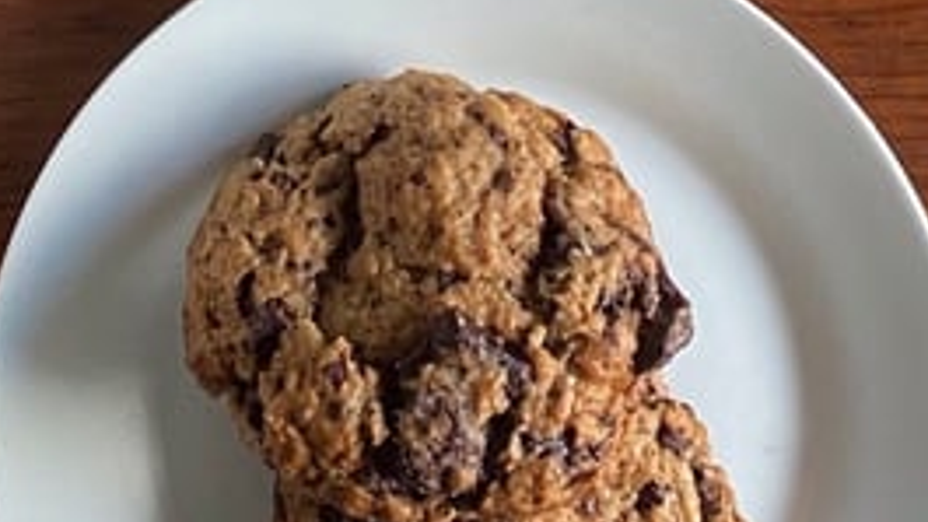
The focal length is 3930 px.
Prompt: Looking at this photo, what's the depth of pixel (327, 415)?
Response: Roughly 75 cm.

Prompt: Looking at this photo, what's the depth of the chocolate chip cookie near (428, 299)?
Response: Roughly 76 cm.

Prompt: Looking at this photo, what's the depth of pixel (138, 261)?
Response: Roughly 80 cm.

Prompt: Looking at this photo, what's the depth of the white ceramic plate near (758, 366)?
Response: Roughly 81 cm.

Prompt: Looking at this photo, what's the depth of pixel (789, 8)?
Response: Roughly 81 cm.

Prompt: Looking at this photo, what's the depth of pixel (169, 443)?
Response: Roughly 80 cm.

